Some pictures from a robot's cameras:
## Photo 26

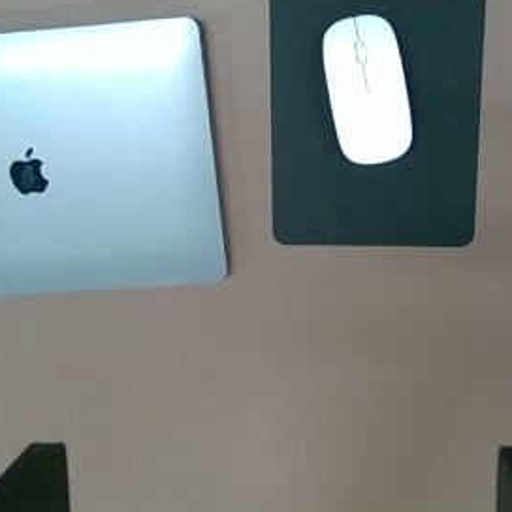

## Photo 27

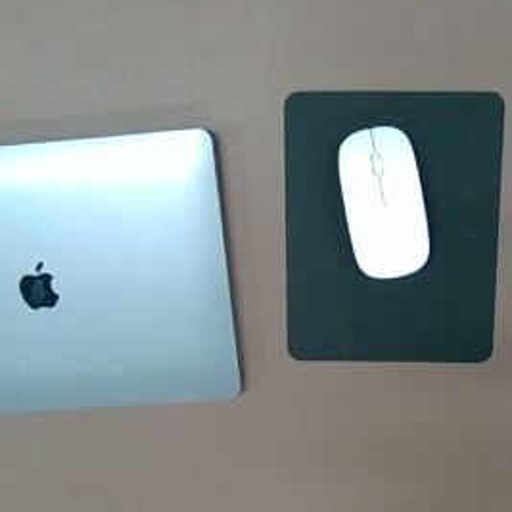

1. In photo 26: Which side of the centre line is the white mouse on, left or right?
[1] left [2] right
[2]
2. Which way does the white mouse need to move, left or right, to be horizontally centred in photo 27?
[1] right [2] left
[2]
